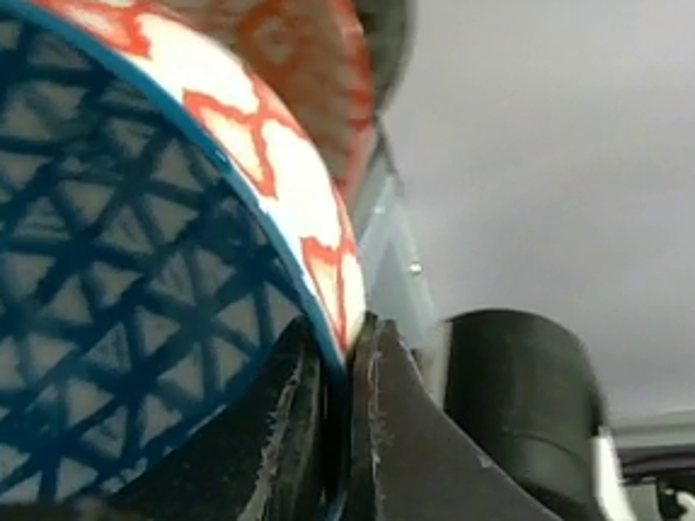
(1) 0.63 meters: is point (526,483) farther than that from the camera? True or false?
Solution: False
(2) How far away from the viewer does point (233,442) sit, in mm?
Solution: Approx. 94 millimeters
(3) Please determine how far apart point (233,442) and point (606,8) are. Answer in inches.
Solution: Approx. 19.4 inches
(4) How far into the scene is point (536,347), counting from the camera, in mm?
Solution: Approx. 311 millimeters
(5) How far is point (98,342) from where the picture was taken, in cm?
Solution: Approx. 17.2 centimeters
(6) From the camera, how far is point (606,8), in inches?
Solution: Approx. 20.9 inches
